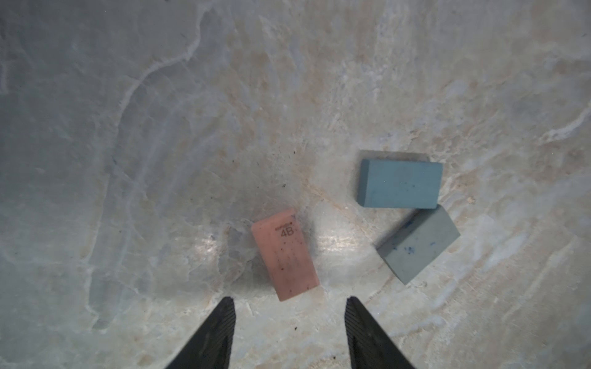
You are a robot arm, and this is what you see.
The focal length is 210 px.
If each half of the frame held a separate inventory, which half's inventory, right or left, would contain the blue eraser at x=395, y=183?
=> right
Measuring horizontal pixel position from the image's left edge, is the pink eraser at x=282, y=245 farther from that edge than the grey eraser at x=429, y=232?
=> no
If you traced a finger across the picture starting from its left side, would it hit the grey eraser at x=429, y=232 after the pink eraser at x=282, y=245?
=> yes
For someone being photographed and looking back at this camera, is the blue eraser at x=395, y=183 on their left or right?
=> left
